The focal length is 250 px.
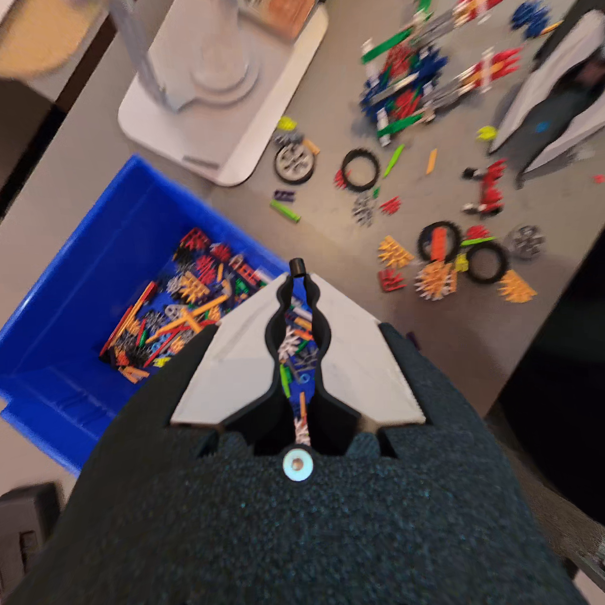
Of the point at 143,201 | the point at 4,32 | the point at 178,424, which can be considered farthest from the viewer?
the point at 143,201

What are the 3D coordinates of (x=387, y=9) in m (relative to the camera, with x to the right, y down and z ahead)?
(0.095, -0.327, 0.284)

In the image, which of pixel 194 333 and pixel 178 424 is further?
pixel 194 333

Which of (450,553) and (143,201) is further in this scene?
(143,201)

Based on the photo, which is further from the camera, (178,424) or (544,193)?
(544,193)

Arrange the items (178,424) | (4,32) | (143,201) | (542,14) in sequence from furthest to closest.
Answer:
1. (542,14)
2. (143,201)
3. (4,32)
4. (178,424)

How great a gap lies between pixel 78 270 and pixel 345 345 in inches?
9.10

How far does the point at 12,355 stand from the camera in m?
0.202

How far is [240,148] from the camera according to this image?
0.284 m

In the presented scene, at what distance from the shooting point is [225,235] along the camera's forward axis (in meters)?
0.224

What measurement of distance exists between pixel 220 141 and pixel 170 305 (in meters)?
0.192

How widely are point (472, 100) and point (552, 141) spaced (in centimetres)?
9.3

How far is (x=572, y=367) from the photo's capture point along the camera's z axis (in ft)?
0.900

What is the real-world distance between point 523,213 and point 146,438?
0.379 metres

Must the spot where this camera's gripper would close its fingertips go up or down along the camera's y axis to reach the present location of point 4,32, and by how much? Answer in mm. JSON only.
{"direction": "up", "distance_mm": 112}

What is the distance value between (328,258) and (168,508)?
260 mm

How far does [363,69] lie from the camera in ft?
0.933

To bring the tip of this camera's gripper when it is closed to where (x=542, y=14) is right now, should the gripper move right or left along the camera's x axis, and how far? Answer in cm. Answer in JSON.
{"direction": "right", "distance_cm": 25.8}

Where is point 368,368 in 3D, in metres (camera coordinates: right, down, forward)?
(0.020, 0.020, 0.077)

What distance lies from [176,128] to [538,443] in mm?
597

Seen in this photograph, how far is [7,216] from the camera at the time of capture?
29.4 cm

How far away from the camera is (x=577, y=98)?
0.278 m

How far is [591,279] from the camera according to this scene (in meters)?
0.271

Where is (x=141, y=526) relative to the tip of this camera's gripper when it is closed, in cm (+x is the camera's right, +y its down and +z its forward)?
(-2.7, 5.4, -10.8)

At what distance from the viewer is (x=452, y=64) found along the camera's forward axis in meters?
0.282

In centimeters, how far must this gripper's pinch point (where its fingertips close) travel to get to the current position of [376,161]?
20.4

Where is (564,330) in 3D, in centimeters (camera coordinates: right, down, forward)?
(29.2, 3.1, 28.3)
